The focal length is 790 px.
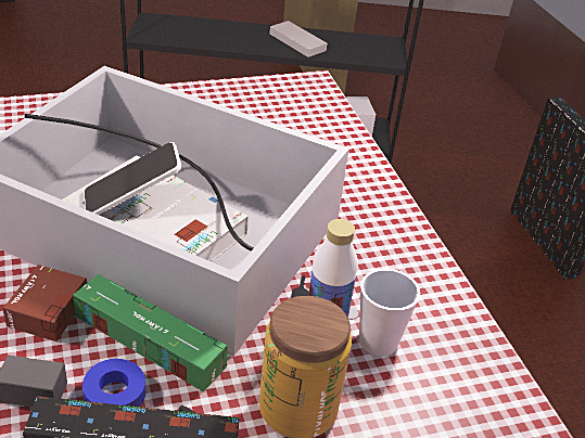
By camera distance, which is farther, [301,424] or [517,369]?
[517,369]

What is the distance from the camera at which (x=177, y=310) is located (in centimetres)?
91.8

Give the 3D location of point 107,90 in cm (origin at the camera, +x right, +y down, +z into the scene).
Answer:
(-27.8, -19.4, 118.3)

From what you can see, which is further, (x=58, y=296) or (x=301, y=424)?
(x=58, y=296)

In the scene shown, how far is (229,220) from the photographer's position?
1.050 m

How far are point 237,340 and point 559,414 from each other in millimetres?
1449

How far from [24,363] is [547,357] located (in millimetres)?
1739

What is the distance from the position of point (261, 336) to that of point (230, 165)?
308mm

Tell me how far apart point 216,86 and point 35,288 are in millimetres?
589

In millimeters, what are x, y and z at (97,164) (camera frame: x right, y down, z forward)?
(-294, -83, 1179)

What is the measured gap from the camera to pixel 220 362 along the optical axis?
2.889ft

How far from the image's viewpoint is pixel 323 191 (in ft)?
3.339

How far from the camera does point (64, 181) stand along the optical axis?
3.738 ft

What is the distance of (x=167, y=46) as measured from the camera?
6.248ft

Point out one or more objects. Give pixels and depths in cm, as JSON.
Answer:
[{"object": "jar", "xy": [304, 365], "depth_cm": 76.0}, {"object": "cup", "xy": [381, 320], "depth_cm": 88.9}, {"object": "bottle", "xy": [335, 266], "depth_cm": 87.1}]

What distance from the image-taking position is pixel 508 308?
2377 mm

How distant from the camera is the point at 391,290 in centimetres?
93.7
